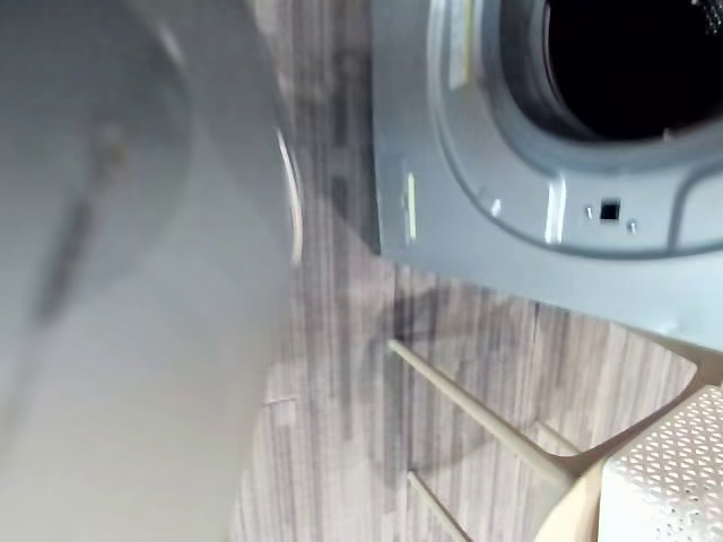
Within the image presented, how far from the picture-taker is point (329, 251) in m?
0.657

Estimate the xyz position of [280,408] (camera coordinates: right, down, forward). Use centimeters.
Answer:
(-18.7, 26.1, 70.0)

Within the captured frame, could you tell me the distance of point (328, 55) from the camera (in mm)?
577

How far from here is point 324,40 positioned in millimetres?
570

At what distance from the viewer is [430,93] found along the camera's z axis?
1.509 ft

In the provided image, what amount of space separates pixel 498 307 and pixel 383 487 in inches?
20.91

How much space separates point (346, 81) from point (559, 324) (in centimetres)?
81.0

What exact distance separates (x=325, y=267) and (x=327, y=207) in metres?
0.114

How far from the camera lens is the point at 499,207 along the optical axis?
388mm

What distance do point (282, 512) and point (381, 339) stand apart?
44.6 centimetres

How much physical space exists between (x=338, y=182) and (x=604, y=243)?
0.445m

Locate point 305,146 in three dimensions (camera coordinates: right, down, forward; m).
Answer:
(-0.114, -0.232, 0.589)

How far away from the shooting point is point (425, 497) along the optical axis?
0.842 m

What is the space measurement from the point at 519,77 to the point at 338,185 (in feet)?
1.100

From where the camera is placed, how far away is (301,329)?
26.98 inches

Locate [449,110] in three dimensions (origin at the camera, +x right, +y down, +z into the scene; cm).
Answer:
(9.8, -21.8, 43.7)

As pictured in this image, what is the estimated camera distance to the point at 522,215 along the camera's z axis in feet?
1.197

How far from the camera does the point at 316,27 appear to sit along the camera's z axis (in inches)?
22.16
